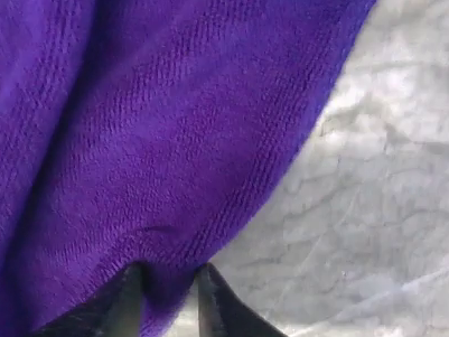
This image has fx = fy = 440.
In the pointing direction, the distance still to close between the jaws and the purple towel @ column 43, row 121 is 2 cm.
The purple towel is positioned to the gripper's left.
